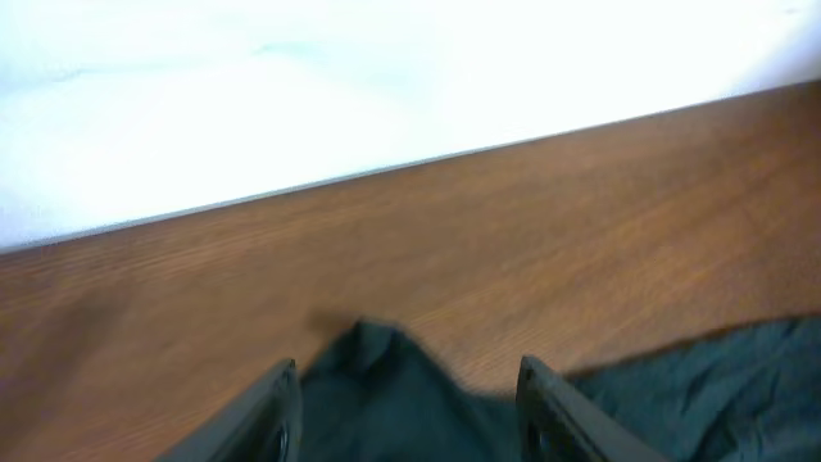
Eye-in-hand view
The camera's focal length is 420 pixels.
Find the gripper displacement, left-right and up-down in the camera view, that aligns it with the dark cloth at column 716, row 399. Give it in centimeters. right: 18.6 centimeters, down: 13.0 centimeters
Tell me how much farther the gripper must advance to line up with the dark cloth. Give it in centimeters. 11.0 centimeters
